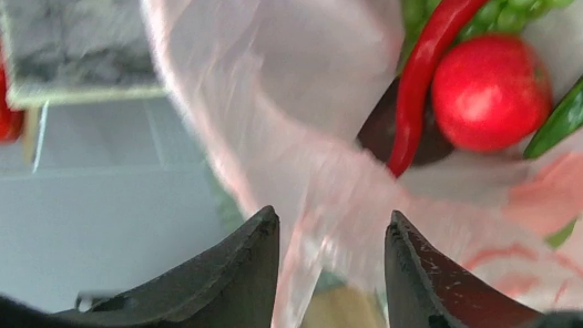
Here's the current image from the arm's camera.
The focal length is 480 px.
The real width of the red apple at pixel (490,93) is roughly 2.9 inches.
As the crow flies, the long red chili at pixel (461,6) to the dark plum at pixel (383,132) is 4.2 inches.
